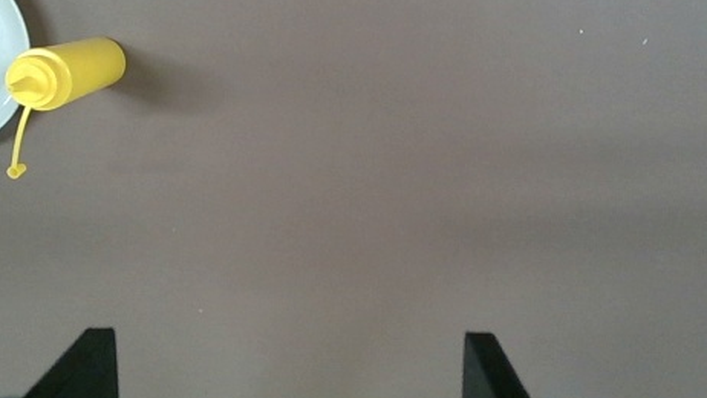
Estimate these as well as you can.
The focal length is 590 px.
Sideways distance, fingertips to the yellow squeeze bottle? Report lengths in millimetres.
left 195 mm
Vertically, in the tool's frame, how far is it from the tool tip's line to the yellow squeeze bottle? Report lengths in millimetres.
up 66 mm
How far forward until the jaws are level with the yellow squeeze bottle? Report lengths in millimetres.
279 mm
